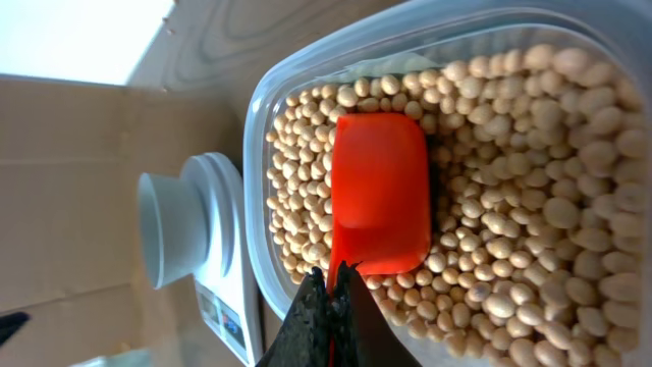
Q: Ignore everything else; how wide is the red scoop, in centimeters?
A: around 3.2 cm
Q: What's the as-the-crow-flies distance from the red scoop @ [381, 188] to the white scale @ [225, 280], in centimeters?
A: around 28.2 cm
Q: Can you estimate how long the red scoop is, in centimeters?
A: around 5.5 cm
